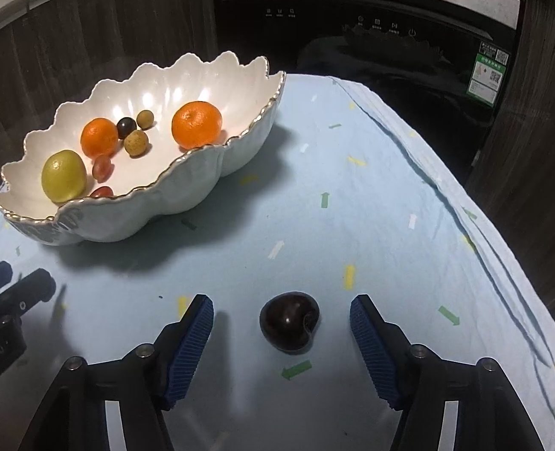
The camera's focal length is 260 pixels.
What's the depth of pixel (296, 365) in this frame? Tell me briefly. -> Somewhere near 11.4 centimeters.
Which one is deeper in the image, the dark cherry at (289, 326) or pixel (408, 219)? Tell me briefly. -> Pixel (408, 219) is more distant.
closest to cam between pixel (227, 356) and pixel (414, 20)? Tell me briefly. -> Pixel (227, 356) is nearer the lens.
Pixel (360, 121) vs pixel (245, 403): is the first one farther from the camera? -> yes
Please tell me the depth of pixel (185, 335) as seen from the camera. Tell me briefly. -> 8.0 centimeters or so.
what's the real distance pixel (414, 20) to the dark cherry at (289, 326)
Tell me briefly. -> About 39.9 centimeters.
